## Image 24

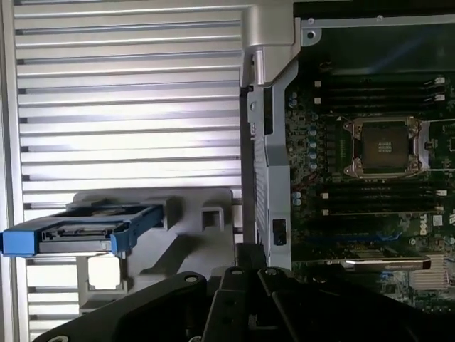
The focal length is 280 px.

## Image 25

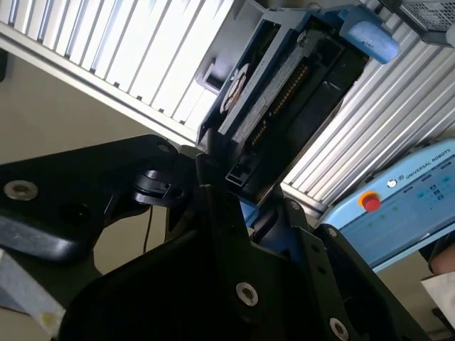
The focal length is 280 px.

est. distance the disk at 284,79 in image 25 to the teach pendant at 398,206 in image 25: 537 millimeters
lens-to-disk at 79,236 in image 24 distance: 233 millimeters
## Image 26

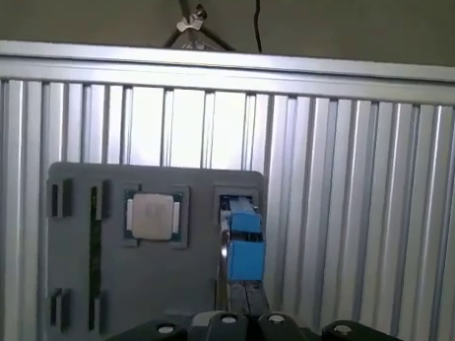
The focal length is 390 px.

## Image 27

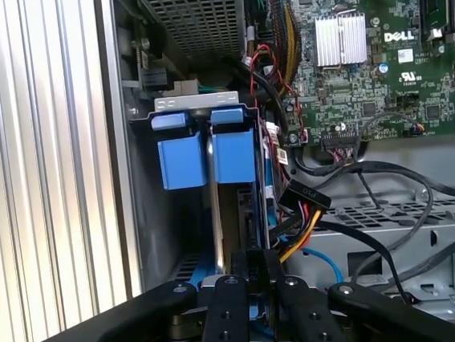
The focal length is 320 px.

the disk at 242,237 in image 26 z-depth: 224 millimeters
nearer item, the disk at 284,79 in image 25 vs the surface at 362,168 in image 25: the disk at 284,79 in image 25
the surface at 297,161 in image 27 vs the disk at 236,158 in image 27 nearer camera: the disk at 236,158 in image 27
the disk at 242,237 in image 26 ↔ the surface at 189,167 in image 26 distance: 160 millimeters
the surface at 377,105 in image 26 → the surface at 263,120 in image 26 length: 112 millimeters
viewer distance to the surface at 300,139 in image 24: 353 millimeters
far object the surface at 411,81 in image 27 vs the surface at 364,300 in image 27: the surface at 411,81 in image 27
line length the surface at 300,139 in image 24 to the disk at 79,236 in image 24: 264 millimeters
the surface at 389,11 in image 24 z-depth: 202 millimeters
